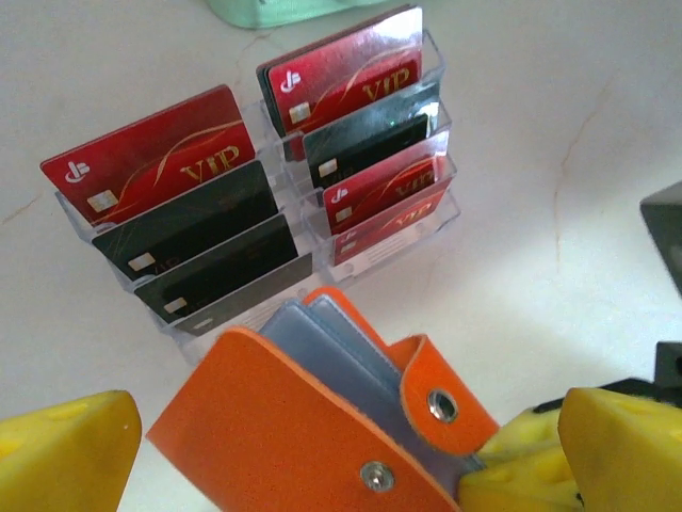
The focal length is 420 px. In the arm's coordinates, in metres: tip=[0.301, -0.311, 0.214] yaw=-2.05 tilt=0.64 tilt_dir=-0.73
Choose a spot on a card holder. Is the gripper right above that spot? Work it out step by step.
Card holder: at (288, 416)
Going straight down, the gripper lands at: (340, 403)
Error right in the image ≈ -0.012 m
Error up in the image ≈ -0.004 m
Image right, in the arm's axes = (cos(yaw), sin(yaw)) = (cos(-2.05), sin(-2.05)) = (-0.461, -0.887)
Image up, in the arm's axes = (-sin(yaw), cos(yaw)) = (0.887, -0.461)
Move = error right · image right + error up · image up = -0.012 · (-0.461, -0.887) + (-0.004) · (0.887, -0.461) = (0.002, 0.012) m
Target = tip + move = (0.301, -0.311) + (0.002, 0.012) = (0.303, -0.299) m
Length of the move = √(0.002² + 0.012²) = 0.012 m
Lined up (within 0.02 m)? 0.012 < 0.02, so yes
